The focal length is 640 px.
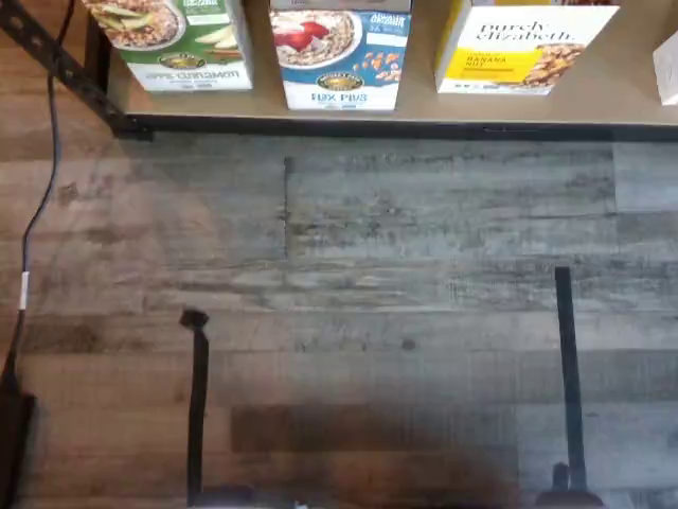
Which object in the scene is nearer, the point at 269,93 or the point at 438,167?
the point at 269,93

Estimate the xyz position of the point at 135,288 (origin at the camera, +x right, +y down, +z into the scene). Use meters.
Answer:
(-0.271, 0.029, 0.815)

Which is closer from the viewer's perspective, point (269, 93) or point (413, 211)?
point (269, 93)

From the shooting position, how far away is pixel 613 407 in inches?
31.30

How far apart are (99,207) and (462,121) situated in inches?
18.57

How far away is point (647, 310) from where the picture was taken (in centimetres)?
80.8

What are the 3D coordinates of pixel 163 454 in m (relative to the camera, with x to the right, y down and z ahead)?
(-0.228, 0.232, 0.793)

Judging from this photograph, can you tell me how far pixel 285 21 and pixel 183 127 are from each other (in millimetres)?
286

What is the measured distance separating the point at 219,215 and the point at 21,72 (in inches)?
13.04

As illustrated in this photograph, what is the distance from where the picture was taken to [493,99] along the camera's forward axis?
75.9 cm

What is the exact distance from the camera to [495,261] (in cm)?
81.4

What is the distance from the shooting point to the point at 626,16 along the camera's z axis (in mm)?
779

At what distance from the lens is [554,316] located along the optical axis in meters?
0.806

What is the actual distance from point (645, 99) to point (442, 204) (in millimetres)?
266

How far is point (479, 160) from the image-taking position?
83.1 centimetres

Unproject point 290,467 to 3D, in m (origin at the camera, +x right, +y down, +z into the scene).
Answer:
(-0.071, 0.247, 0.790)

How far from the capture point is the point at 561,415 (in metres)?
0.793

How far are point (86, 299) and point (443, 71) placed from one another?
1.701 feet

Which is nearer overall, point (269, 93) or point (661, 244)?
point (269, 93)

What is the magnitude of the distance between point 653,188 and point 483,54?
330 millimetres

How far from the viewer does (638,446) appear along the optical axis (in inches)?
31.13
